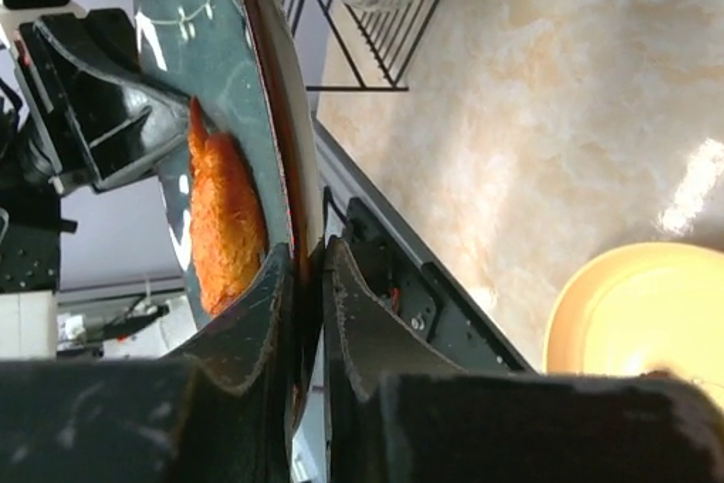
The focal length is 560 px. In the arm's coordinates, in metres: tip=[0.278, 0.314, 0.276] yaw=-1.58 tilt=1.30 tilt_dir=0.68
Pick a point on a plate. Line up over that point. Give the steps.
Plate: at (690, 311)
Going straight down, the gripper lands at: (312, 249)
Error right in the image ≈ -0.056 m, after correcting for the viewing angle (in raw pixels, the point is right of the landing spot)
Error up in the image ≈ -0.062 m
Image right, in the arm's axes = (cos(yaw), sin(yaw)) = (cos(-1.58), sin(-1.58)) = (-0.009, -1.000)
Image up, in the arm's axes = (-sin(yaw), cos(yaw)) = (1.000, -0.009)
Move = error right × image right + error up × image up = -0.056 × (-0.009, -1.000) + (-0.062) × (1.000, -0.009) = (-0.061, 0.057) m
Target = tip + move = (0.278, 0.314) + (-0.061, 0.057) = (0.217, 0.371) m
Distance to move = √((-0.061)² + 0.057²) = 0.083 m
Lined up to begin with (within 0.02 m)? 0.083 ≥ 0.02, so no
